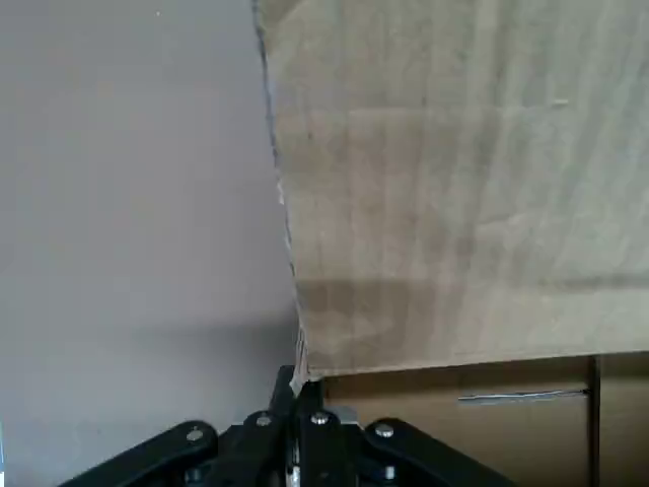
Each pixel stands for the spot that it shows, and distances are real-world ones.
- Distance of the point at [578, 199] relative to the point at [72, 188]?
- 36.1 centimeters
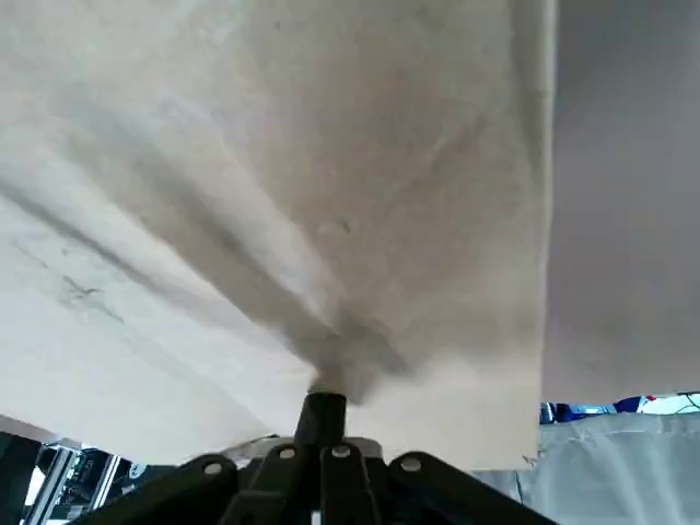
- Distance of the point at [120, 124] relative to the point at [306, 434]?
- 9.7 centimeters
